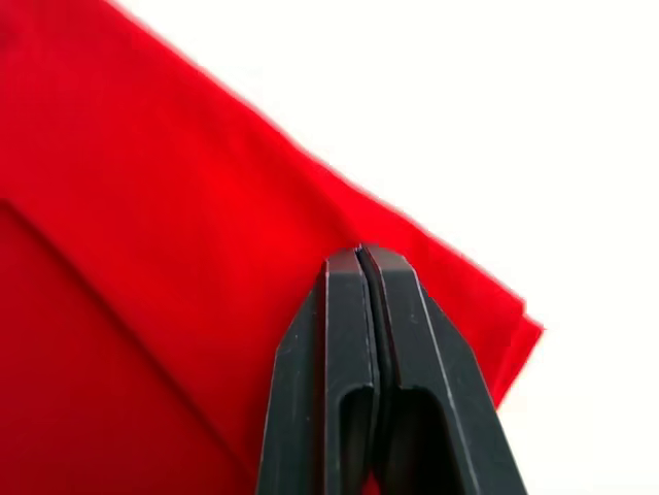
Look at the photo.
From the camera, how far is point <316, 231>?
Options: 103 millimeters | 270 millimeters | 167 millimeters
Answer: 103 millimeters
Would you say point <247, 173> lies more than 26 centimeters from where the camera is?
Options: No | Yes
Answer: No
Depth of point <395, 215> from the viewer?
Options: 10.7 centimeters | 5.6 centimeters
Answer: 10.7 centimeters
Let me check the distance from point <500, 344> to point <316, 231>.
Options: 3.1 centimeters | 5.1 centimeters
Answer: 5.1 centimeters
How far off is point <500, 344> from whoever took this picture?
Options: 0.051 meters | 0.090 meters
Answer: 0.090 meters
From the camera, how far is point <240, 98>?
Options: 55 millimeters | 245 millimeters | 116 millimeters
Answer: 116 millimeters
